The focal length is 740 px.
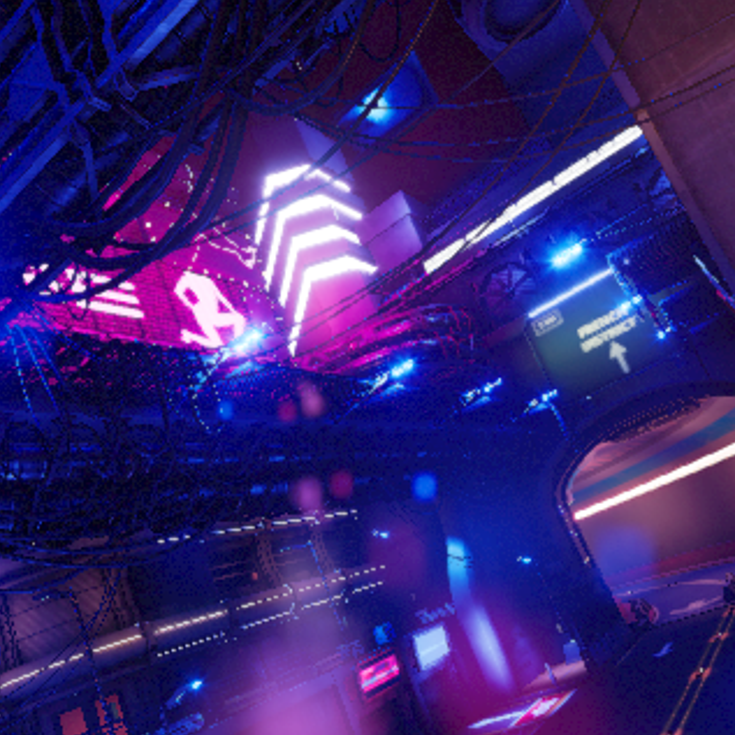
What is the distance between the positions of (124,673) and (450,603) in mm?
19602

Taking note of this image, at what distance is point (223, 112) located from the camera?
10.3 m

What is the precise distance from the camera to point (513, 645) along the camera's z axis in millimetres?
38458

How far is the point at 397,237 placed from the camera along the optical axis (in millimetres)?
51078

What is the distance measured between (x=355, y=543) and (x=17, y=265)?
36030 millimetres

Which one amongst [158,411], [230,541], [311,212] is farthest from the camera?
[311,212]

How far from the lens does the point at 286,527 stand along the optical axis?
130 feet

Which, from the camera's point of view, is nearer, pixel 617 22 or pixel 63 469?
pixel 617 22

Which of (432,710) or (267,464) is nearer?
(267,464)

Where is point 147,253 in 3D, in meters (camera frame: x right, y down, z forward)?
(-3.29, -1.62, 10.96)

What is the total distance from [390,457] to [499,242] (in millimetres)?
22096

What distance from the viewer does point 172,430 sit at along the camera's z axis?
60.9 feet

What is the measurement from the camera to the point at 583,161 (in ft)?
145

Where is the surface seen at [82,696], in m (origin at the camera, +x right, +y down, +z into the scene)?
(-11.19, 12.95, 27.03)

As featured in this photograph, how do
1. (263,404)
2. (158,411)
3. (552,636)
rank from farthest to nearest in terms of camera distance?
(552,636) > (263,404) > (158,411)

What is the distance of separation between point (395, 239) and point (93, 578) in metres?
30.9

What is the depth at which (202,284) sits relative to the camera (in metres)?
42.6

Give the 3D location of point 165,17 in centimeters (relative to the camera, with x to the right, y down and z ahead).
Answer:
(-264, -443, 988)

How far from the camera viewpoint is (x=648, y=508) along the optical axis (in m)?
72.8

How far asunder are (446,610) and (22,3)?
1398 inches

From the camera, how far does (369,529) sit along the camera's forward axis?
46.0m

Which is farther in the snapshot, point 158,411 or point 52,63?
point 158,411

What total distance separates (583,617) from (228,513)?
75.0 feet
